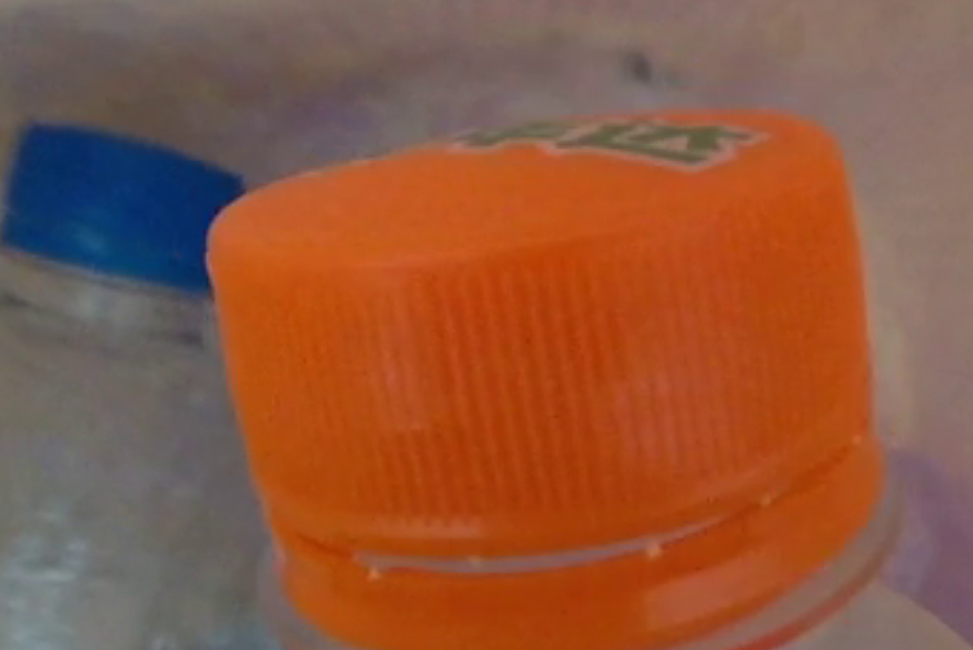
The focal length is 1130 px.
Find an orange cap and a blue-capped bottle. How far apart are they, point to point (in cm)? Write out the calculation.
Orange cap: at (548, 408), depth: about 6.0 cm
Blue-capped bottle: at (4, 519), depth: about 14.2 cm
Difference in the image plane: about 7.8 cm
Depth difference = 14.2 - 6.0 = 8.2 cm
Straight-line distance = sqrt(difference in the image plane^2 + depth difference^2) = sqrt(7.8^2 + 8.2^2) = 11.3 cm
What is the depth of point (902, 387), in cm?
19.0
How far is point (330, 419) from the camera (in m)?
0.062
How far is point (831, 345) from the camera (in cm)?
6.9
